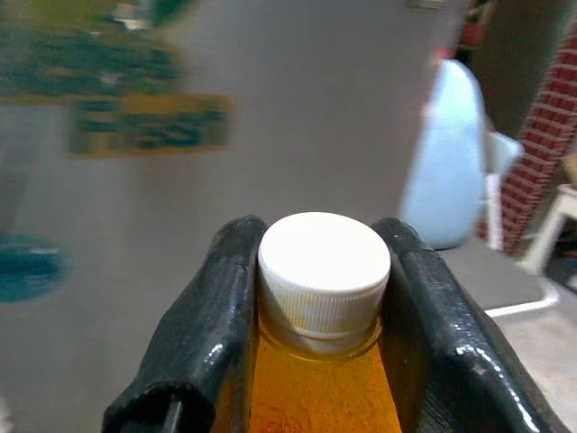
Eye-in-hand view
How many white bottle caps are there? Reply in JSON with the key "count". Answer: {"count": 1}
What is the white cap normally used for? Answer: Sealing the bottle
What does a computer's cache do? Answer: It keeps frequently used data close at hand so it can be accessed faster.
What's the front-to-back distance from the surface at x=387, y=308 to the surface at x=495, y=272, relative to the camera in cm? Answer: 80.2 cm, approximately.
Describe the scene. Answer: Two black gripper fingers are around a bottle with a white ribbed cap and orange contents. Behind it is a blurry grey surface with blue-green and yellowish markings on the left. A light blue chair-like object and a red brick-patterned surface are on the right.
